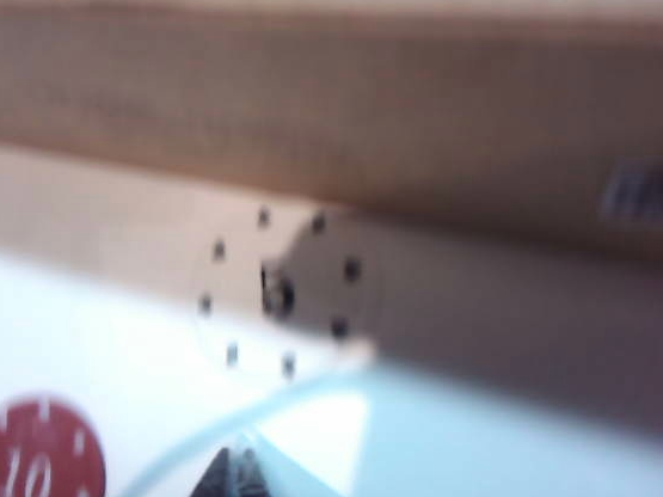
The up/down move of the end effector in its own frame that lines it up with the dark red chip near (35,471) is 0.024 meters down.
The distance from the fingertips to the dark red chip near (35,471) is 0.054 meters.
